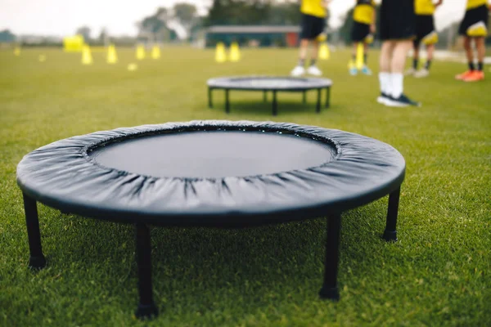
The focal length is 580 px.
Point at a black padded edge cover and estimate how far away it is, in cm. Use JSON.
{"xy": [210, 196], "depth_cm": 149.6}
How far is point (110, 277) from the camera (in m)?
1.607
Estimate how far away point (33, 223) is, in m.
1.608
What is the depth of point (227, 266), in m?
1.637
